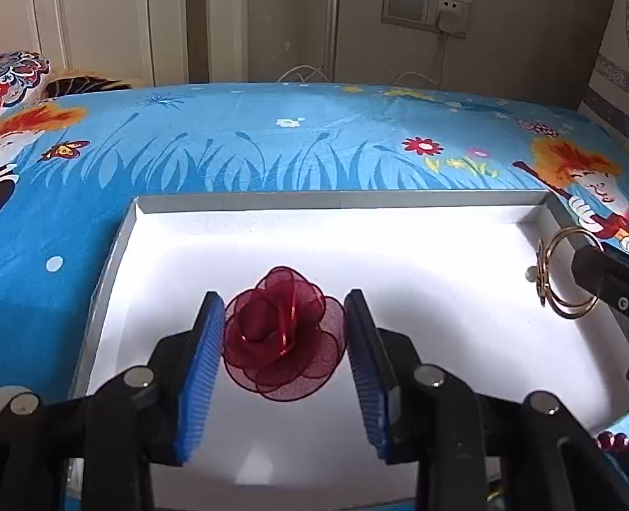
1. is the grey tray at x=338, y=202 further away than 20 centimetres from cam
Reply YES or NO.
YES
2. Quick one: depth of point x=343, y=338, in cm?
11.5 centimetres
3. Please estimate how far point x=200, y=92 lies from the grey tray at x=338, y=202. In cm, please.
23.5 centimetres
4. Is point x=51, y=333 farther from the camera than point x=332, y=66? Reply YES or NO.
NO
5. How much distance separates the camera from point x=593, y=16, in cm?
56.2 centimetres
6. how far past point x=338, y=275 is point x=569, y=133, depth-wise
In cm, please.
19.7 centimetres
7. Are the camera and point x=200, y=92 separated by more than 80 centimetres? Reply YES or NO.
NO
